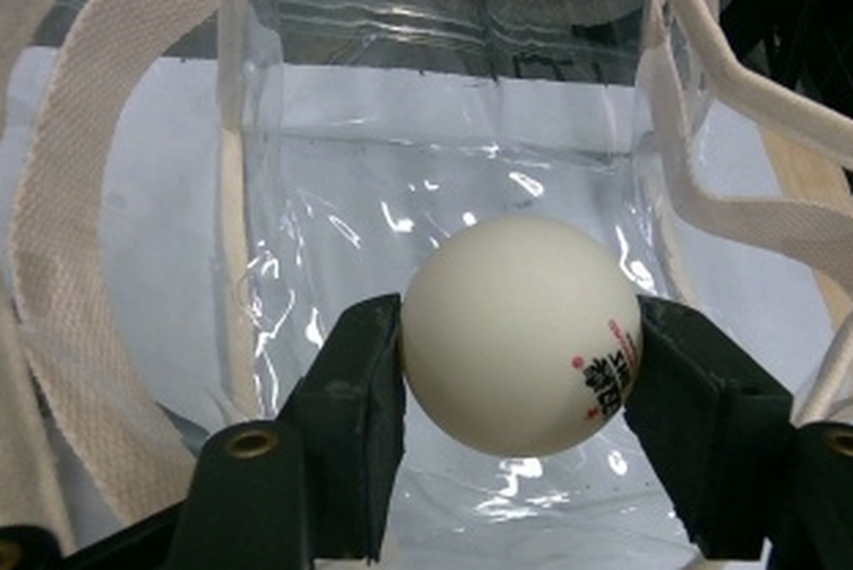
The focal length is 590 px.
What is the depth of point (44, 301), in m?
0.12
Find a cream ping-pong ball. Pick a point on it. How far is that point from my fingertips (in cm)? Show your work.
Where the fingertips would meet: at (514, 352), depth: about 11.2 cm
Cream ping-pong ball: at (519, 312), depth: about 7.8 cm
Forward = object depth - fingertip depth = 7.8 - 11.2 = -3.4 cm
Right of the fingertips: about -0.2 cm
Down from the fingertips: about -0.8 cm
Total distance = sqrt(forward^2 + right^2 + down^2) = sqrt((-3.4)^2 + (-0.2)^2 + (-0.8)^2) = 3.5 cm
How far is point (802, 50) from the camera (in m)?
1.22
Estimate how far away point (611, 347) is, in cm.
8.1
